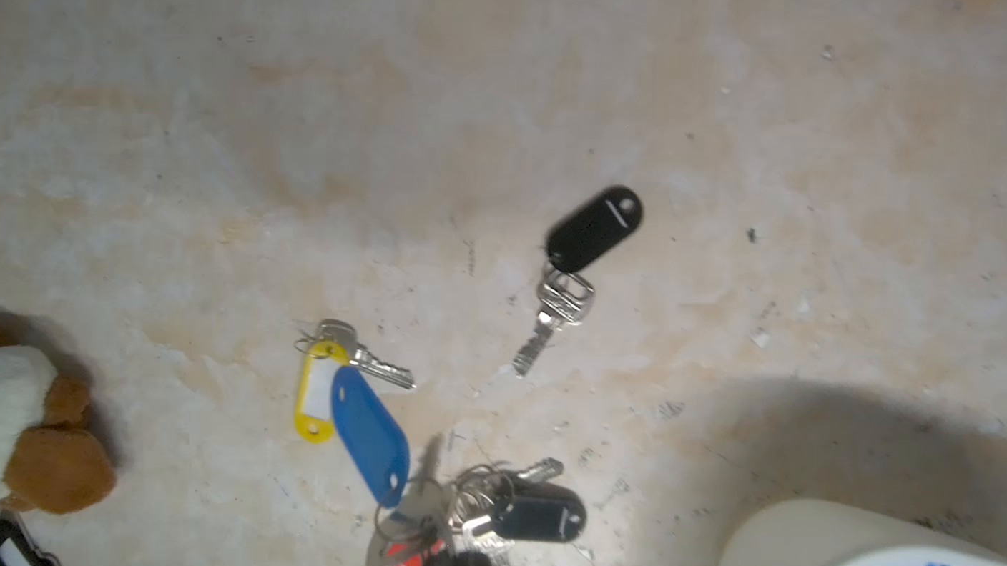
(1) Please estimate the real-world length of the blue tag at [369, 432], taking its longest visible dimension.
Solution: It's about 0.063 m long.
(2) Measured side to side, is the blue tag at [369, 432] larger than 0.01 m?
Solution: Yes.
